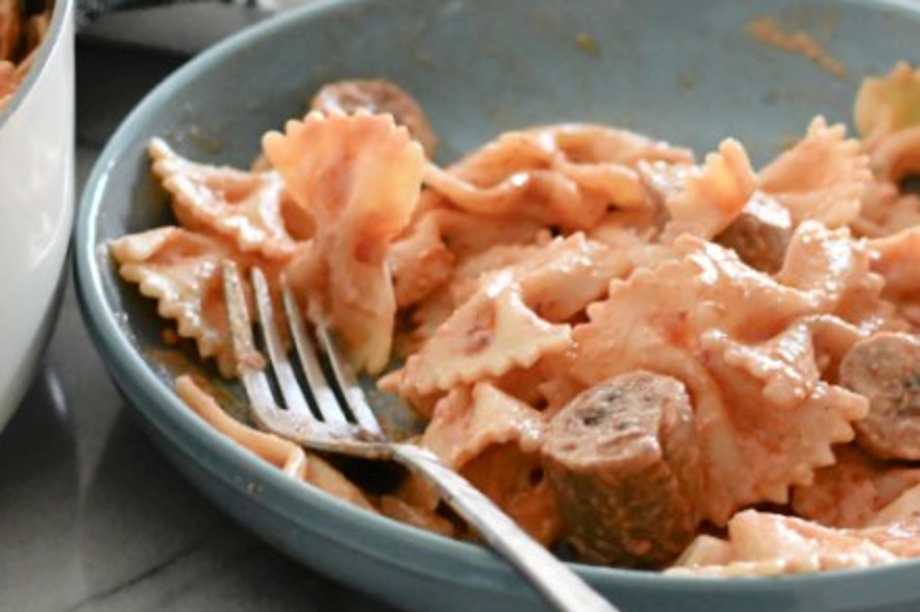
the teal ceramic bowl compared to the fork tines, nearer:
fork tines
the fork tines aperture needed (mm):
20
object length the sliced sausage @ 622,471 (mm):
32
